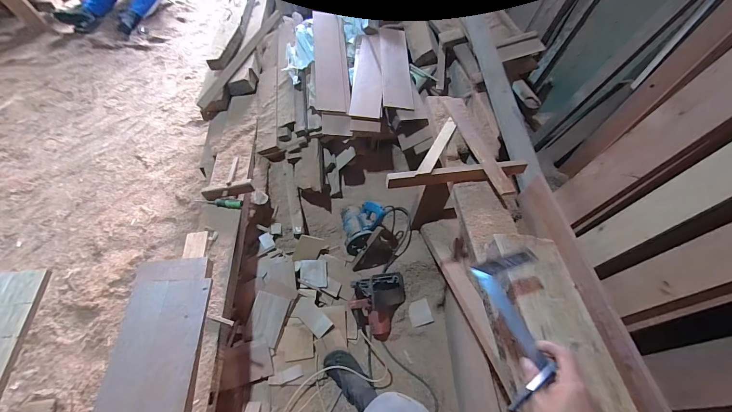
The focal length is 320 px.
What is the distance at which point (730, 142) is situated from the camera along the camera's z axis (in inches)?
26.46

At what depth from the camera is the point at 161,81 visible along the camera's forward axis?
1.917 metres

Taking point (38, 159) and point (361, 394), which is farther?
point (38, 159)

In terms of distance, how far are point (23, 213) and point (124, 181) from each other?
0.415m

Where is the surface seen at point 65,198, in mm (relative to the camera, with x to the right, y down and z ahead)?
(-1412, -37, 1489)

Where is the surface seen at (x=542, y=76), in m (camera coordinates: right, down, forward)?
(0.804, -0.591, 1.445)

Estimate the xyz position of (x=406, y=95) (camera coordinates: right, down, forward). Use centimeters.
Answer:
(17.1, -47.1, 135.2)

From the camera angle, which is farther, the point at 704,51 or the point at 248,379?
the point at 248,379

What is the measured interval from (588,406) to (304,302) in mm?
1021

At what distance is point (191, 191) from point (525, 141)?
4.782ft

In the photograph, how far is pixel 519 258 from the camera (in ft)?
1.920

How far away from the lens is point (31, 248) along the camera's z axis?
1363 millimetres

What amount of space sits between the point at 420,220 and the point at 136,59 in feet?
6.579

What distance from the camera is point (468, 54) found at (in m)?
1.410

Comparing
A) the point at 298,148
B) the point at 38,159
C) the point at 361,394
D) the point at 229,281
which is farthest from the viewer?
the point at 38,159

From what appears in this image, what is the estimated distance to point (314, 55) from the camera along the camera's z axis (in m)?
1.429

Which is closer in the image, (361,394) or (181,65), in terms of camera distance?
(361,394)

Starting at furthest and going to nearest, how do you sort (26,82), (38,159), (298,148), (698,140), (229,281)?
1. (26,82)
2. (38,159)
3. (298,148)
4. (229,281)
5. (698,140)

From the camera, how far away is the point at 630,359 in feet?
1.754

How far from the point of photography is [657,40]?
0.935 meters

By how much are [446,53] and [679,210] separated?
1.079 m

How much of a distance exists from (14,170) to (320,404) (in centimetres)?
177.4

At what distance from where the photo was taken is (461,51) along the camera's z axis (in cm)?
143.5
